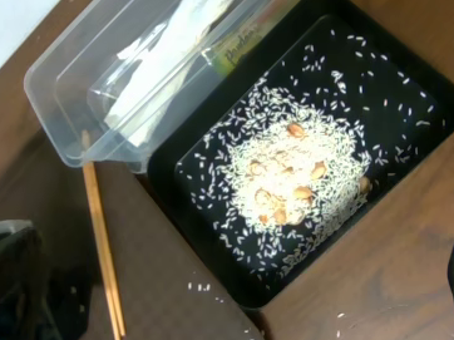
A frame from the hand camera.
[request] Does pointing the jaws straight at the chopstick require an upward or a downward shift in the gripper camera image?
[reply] Go down to aim at the chopstick.
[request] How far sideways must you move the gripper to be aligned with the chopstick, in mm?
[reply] Approximately 148 millimeters left.
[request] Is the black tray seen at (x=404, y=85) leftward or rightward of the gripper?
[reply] I'd say right.
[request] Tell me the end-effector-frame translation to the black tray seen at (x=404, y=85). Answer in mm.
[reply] Go 151 millimeters right, 63 millimeters down and 293 millimeters forward.
